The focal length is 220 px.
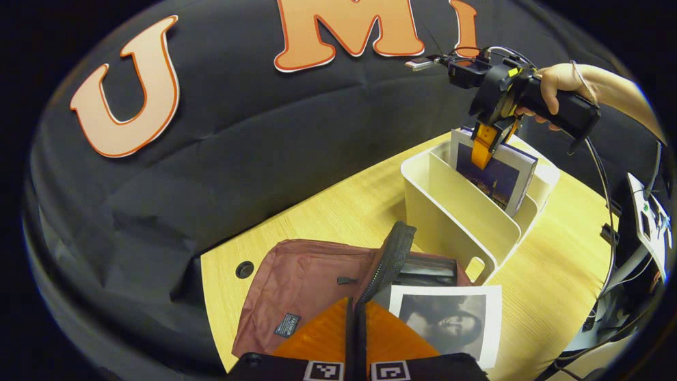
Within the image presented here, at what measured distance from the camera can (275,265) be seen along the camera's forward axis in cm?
36.4

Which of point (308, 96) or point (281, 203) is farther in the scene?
point (281, 203)

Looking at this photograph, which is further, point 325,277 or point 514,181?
point 325,277

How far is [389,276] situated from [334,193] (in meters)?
0.505

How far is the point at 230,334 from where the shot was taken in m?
0.342

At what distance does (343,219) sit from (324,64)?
420mm

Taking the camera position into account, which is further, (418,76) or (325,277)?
(418,76)

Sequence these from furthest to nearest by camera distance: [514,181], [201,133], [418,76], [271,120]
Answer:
[418,76] > [271,120] > [201,133] > [514,181]

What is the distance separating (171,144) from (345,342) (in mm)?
432

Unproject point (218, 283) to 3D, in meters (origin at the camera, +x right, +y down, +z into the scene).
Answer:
(-0.320, 0.264, 0.462)

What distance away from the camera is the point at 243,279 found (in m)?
0.463

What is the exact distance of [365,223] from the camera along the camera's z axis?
0.537 m

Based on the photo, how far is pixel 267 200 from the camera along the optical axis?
0.543 meters

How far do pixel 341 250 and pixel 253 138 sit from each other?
0.303m

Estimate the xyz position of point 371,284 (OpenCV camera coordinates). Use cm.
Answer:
(2.3, 7.3, 13.8)

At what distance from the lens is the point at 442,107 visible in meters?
0.629

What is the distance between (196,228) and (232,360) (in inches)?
14.63

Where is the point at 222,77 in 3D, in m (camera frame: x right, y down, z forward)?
(-0.197, -0.226, 0.290)

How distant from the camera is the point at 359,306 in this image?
0.121 meters

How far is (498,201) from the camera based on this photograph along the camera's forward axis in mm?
315

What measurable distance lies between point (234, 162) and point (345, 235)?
12.66 inches

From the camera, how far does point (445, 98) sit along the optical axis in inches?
23.87

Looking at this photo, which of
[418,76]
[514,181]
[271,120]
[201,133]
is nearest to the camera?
[514,181]
